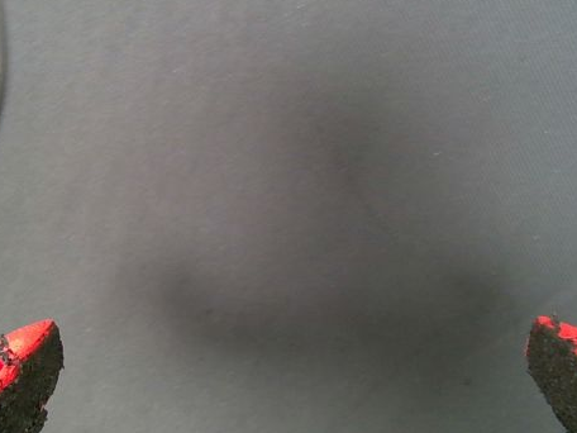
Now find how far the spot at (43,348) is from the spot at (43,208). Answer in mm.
Just about 82 millimeters.

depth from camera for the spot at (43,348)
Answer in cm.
The depth is 8.5 centimeters.

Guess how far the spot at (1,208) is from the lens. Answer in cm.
Maybe 15.2 centimeters.

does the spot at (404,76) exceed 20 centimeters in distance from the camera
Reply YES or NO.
NO

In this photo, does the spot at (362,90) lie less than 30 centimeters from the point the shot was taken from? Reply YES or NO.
YES

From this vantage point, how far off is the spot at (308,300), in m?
Depth: 0.171 meters.

